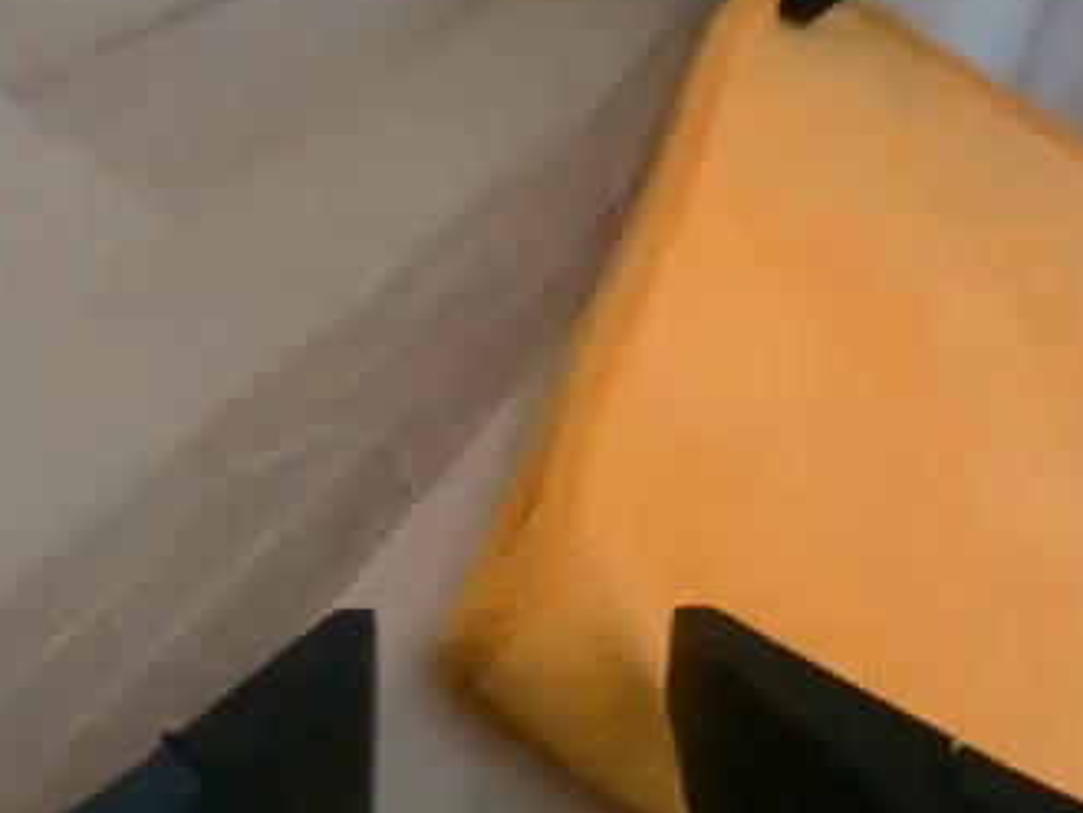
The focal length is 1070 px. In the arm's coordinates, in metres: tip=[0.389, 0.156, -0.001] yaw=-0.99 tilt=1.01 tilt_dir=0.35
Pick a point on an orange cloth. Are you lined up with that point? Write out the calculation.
Orange cloth: pixel (979, 429)
Where the gripper would land if lowered vertically: (484, 683)
Offset right in the picture ≈ 0.085 m
Offset up in the picture ≈ 0.053 m
Picture right, in the arm's axes = (cos(yaw), sin(yaw)) = (cos(-0.99), sin(-0.99)) = (0.549, -0.836)
Picture up, in the arm's axes = (-sin(yaw), cos(yaw)) = (0.836, 0.549)
Move = offset right × picture right + offset up × picture up = 0.085 × (0.549, -0.836) + 0.053 × (0.836, 0.549) = (0.091, -0.042) m
Goal = tip + move = (0.389, 0.156) + (0.091, -0.042) = (0.480, 0.114) m
Distance to move = √(0.091² + (-0.042)²) = 0.100 m
Lined up (within 0.02 m)? 0.100 ≥ 0.02, so no
